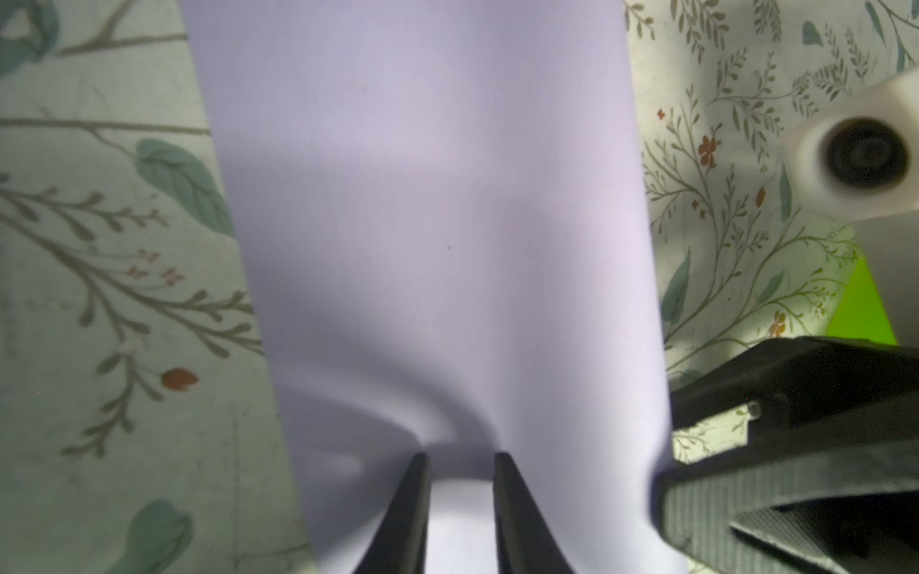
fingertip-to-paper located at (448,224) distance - 7 centimetres
